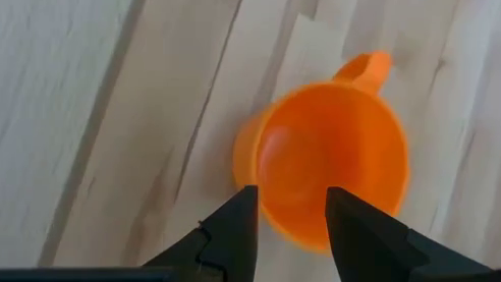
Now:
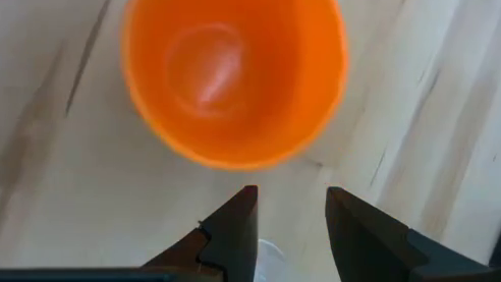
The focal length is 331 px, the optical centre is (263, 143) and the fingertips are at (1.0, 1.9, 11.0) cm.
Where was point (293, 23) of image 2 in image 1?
[357, 127]
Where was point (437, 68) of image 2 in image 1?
[471, 130]
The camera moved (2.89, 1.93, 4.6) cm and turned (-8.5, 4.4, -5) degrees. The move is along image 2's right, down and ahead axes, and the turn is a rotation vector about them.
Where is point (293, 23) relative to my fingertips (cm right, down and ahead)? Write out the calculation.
Match in image 1: (357, 127)
Lens distortion: small
Without the rotation = (357, 127) rotated by (8.5, -4.4, 5) degrees = (335, 85)
Disparity in y = 85 - 23 = 62 px
Pixels from centre = 85 - 143 = -58 px
Depth = (focal length * move down - pixels from centre * move ahead) / disparity = (331 * 1.93 - (-58) * 4.6) / 62 = (638.83 - (-266.8)) / 62 = 905.63 / 62 = 14.6 cm
Right of the camera = (x - centre x) * depth / focal length = (293 - 263) * 14.6 / 331 = 1.3 cm
Down from the camera = (y - centre y) * depth / focal length = (23 - 143) * 14.6 / 331 = -5.3 cm
From the fingertips = (right, down, depth) - fingertips = (1.3, -5.3, 14.6) - (1.0, 1.9, 11.0) = (0.3, -7.2, 3.6) cm
Is that point where the fingertips would close? no
